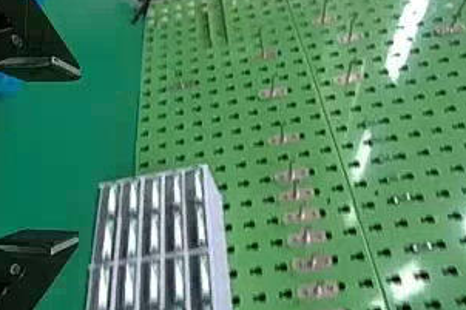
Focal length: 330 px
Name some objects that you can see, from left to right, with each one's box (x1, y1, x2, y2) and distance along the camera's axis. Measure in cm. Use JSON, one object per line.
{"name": "metal pegboard hook", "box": [258, 28, 276, 60], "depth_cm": 98.0}
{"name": "metal pegboard hook", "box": [259, 72, 289, 100], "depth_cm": 89.1}
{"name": "metal pegboard hook", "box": [335, 59, 363, 86], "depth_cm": 87.1}
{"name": "metal pegboard hook", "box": [339, 11, 361, 45], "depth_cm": 94.5}

